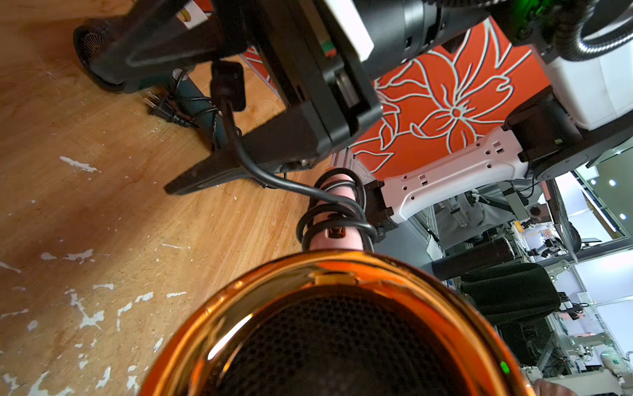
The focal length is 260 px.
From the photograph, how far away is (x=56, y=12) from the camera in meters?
0.354

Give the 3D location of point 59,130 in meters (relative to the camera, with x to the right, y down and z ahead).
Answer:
(-0.276, -0.067, 0.300)

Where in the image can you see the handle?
(323, 242)

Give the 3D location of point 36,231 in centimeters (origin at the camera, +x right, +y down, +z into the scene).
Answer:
(-25.4, 2.9, 25.3)

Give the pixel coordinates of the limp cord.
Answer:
[259,173]

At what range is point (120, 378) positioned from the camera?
9.74 inches

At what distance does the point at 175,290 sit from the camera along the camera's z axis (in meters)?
0.307

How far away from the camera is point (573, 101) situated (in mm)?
228

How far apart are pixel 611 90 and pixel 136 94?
1.788 ft

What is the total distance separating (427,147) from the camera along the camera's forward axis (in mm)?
652

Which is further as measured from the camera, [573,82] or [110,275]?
[110,275]

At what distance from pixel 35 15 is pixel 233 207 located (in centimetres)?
31.0

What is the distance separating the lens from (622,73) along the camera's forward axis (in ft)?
0.664

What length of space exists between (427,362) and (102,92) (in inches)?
17.50

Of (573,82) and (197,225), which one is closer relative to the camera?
(573,82)

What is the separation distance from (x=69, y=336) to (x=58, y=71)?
278mm

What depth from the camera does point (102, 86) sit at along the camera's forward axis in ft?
1.147

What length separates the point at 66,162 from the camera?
29.2 centimetres

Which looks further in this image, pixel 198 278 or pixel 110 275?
pixel 198 278
